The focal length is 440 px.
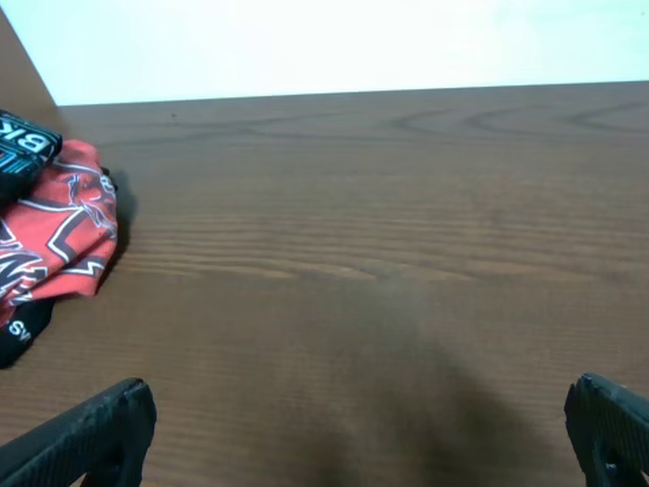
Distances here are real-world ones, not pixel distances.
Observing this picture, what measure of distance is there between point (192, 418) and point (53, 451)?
20.7 centimetres

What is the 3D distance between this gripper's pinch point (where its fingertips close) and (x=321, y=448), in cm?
16.0

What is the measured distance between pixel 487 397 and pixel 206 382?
16.9 centimetres

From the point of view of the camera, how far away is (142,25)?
589 mm

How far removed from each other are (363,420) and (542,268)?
0.17m

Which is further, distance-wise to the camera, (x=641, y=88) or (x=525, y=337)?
(x=641, y=88)

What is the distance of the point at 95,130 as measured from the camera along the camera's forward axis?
1.992 feet

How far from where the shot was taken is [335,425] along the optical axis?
24.4 cm

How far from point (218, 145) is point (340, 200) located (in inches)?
7.78

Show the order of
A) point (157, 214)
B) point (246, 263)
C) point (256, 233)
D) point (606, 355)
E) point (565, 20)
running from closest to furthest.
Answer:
point (606, 355), point (246, 263), point (256, 233), point (157, 214), point (565, 20)

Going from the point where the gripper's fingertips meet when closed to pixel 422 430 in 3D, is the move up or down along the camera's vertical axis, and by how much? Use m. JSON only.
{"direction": "down", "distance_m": 0.067}

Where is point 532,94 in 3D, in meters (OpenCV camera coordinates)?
(0.259, -0.186, 0.524)

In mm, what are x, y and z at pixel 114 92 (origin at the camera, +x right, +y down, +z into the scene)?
(-303, -219, 662)

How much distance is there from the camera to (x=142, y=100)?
662mm

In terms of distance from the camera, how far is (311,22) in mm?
547

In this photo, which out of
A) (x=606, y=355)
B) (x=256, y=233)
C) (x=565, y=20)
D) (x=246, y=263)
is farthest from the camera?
(x=565, y=20)

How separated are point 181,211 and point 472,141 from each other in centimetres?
30.4

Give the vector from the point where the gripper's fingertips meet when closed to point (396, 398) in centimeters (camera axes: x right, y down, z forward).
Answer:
(3.5, 5.5, 15.5)

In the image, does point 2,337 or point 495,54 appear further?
point 495,54

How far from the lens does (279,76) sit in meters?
0.60

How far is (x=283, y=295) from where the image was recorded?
0.33 m

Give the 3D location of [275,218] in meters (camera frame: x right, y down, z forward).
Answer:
(-0.043, -0.022, 0.400)

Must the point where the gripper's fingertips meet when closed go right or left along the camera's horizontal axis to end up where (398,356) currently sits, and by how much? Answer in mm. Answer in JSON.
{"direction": "right", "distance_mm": 39}

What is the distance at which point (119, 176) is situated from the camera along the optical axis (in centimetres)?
49.9

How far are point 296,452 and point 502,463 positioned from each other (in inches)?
4.20

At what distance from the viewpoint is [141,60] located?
2.038 feet
